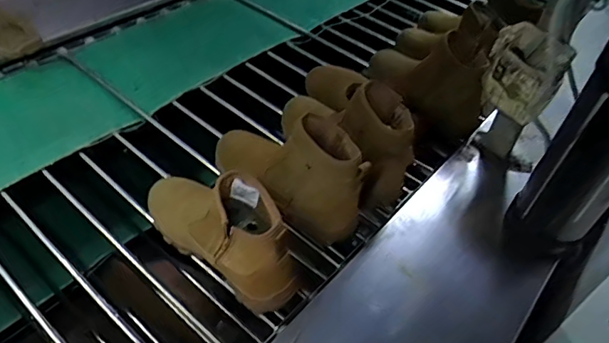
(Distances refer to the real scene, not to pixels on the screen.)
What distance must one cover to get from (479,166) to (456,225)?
140 mm

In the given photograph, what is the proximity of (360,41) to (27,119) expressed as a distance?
0.776m

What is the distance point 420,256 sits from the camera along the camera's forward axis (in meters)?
0.779

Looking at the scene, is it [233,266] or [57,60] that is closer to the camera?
[233,266]

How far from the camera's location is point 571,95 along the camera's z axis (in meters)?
0.792

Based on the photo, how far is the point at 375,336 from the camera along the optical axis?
0.642 m

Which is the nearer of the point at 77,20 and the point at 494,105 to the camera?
the point at 494,105

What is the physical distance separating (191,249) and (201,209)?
0.064 meters

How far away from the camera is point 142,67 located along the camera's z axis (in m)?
1.038

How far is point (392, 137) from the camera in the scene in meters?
0.748

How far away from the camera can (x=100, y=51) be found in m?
1.082

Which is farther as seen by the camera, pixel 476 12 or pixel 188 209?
pixel 476 12

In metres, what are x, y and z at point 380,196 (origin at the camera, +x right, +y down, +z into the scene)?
(0.130, 0.044, 0.836)

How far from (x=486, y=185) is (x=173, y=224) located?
554mm

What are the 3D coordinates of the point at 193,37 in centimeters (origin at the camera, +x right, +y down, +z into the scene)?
(-25.5, -30.8, 110.7)

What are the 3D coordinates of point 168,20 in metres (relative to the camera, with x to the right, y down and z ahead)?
(-0.323, -0.358, 1.147)

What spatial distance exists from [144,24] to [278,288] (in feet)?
2.625

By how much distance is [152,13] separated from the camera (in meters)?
1.253

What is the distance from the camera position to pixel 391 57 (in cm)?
108.9

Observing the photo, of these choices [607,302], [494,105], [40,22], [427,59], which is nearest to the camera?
[607,302]

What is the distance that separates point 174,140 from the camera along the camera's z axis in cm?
92.2

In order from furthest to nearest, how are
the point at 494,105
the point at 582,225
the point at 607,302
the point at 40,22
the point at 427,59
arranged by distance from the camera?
the point at 40,22 → the point at 427,59 → the point at 494,105 → the point at 582,225 → the point at 607,302

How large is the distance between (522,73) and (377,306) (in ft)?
1.376
